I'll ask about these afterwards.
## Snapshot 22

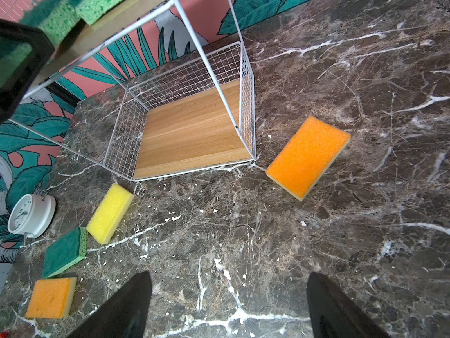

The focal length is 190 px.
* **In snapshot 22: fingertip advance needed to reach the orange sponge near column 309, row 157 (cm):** 20.9
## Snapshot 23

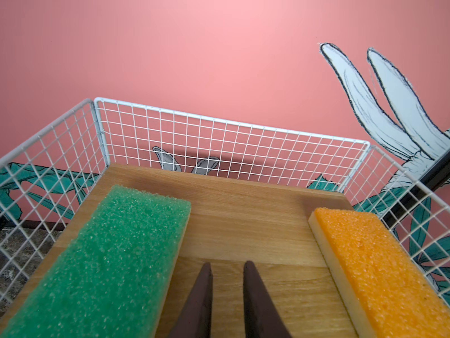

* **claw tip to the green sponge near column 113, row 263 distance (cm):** 7.3
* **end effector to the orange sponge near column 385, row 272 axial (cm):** 3.4
